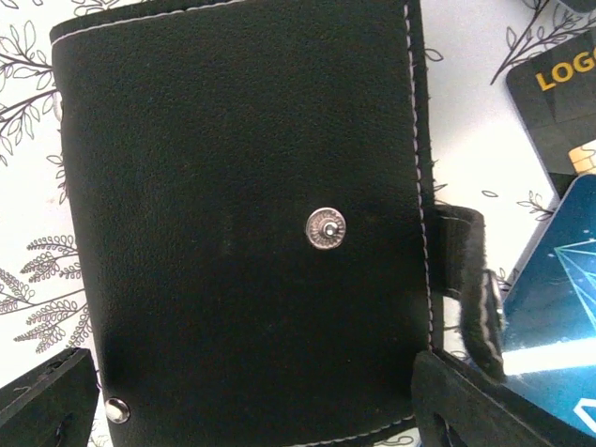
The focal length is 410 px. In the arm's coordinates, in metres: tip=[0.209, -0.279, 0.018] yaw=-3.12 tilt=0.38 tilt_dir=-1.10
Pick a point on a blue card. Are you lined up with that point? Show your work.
Blue card: pixel (573, 304)
Where the gripper would land: (256, 371)
Offset right in the picture ≈ 0.070 m
Offset up in the picture ≈ 0.015 m
Picture right, in the arm's axes = (cos(yaw), sin(yaw)) = (cos(-3.12), sin(-3.12)) = (-1.000, -0.022)
Picture up, in the arm's axes = (-sin(yaw), cos(yaw)) = (0.022, -1.000)
Move = offset right × picture right + offset up × picture up = 0.070 × (-1.000, -0.022) + 0.015 × (0.022, -1.000) = (-0.070, -0.017) m
Goal = tip + move = (0.209, -0.279) + (-0.070, -0.017) = (0.139, -0.296) m
Distance to move = √((-0.070)² + (-0.017)²) = 0.072 m
Lined up (within 0.02 m)? 0.072 ≥ 0.02, so no
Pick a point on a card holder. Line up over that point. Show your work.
Card holder: pixel (245, 133)
Where the gripper would land: (256, 371)
Offset right in the picture ≈ -0.001 m
Offset up in the picture ≈ 0.054 m
Picture right, in the arm's axes = (cos(yaw), sin(yaw)) = (cos(-3.12), sin(-3.12)) = (-1.000, -0.022)
Picture up, in the arm's axes = (-sin(yaw), cos(yaw)) = (0.022, -1.000)
Move = offset right × picture right + offset up × picture up = -0.001 × (-1.000, -0.022) + 0.054 × (0.022, -1.000) = (0.002, -0.054) m
Goal = tip + move = (0.209, -0.279) + (0.002, -0.054) = (0.211, -0.333) m
Distance to move = √(0.002² + (-0.054)²) = 0.054 m
Lined up to begin with (within 0.02 m)? 0.054 ≥ 0.02, so no
